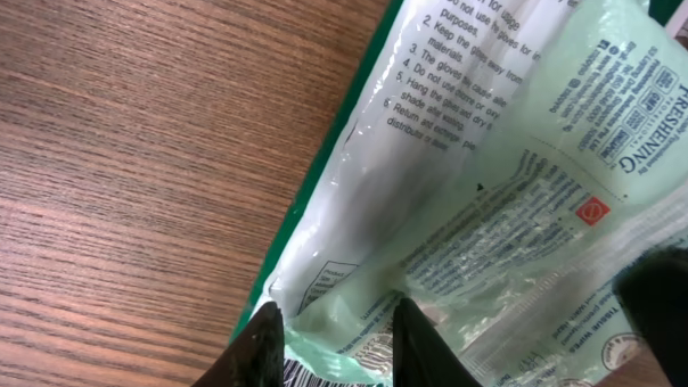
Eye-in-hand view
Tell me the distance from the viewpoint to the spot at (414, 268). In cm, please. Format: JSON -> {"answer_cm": 11.5}
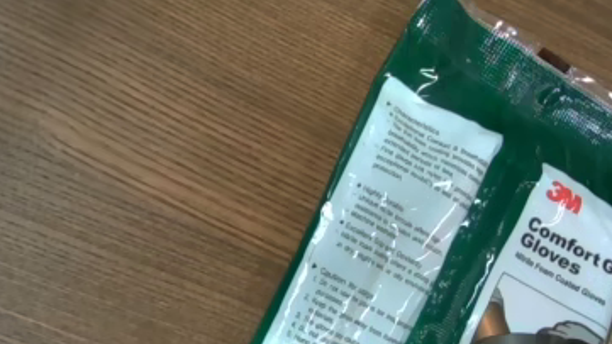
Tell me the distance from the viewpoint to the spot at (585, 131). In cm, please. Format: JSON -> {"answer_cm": 23.7}
